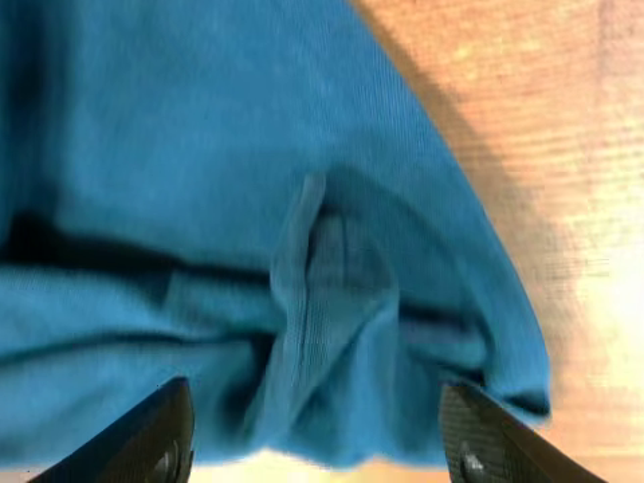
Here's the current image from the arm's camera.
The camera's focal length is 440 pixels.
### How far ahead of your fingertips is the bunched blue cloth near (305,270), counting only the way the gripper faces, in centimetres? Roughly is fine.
7 cm

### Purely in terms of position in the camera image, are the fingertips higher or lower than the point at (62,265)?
lower

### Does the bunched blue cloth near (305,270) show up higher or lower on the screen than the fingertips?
higher

